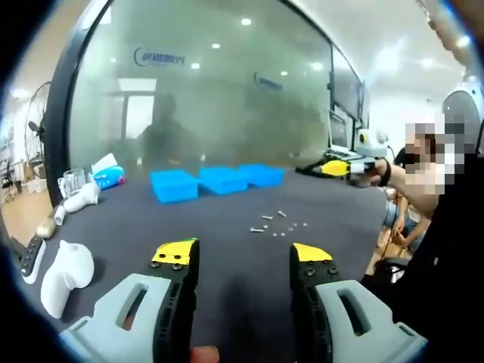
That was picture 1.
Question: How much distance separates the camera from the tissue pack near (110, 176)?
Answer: approx. 42.2 centimeters

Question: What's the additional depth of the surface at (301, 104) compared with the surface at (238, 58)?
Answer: approx. 32.9 centimeters

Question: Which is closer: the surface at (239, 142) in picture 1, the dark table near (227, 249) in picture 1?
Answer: the dark table near (227, 249) in picture 1

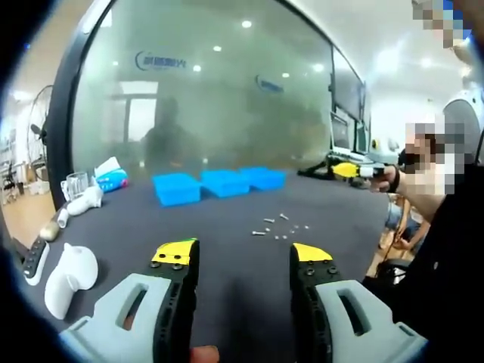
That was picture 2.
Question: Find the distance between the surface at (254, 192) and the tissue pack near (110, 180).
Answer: approx. 54.4 centimeters

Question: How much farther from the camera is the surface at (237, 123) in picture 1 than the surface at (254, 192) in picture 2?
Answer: 20.6 centimeters

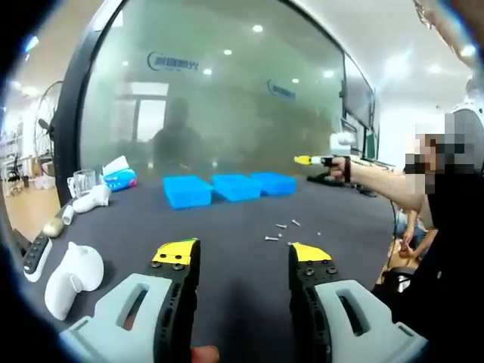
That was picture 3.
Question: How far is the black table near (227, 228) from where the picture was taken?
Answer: approx. 37.0 centimeters

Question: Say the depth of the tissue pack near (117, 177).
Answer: approx. 43.5 centimeters

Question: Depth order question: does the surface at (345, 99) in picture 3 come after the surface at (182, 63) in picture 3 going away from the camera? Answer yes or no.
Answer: yes

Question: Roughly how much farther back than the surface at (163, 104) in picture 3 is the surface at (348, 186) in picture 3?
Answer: approx. 28.9 centimeters

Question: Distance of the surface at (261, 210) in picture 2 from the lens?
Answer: approx. 45.8 centimeters

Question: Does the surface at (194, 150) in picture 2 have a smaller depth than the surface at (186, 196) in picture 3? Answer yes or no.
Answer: no

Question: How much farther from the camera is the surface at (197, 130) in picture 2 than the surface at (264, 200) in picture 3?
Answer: 12.8 centimeters

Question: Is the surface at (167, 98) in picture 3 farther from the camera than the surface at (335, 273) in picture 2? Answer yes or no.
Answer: yes

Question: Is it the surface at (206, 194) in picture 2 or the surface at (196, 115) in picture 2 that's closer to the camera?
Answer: the surface at (206, 194) in picture 2

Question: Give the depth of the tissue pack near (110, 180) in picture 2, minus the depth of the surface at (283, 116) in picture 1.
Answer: -54.1 centimeters

